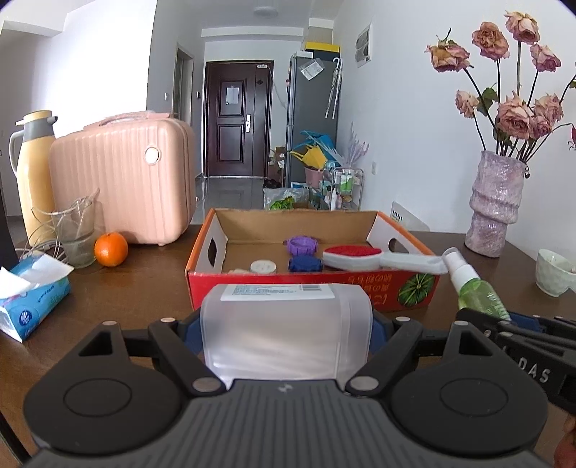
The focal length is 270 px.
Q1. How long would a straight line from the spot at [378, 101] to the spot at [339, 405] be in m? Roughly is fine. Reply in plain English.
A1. My estimate is 2.0 metres.

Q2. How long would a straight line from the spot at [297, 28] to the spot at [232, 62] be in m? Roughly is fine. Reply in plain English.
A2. My estimate is 1.2 metres.

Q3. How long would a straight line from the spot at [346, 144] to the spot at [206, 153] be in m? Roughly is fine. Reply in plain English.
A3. My estimate is 2.9 metres.

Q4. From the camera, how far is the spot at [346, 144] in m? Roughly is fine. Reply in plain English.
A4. I'd say 2.5 metres.

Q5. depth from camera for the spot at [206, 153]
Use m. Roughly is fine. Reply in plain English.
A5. It's about 4.4 metres away.

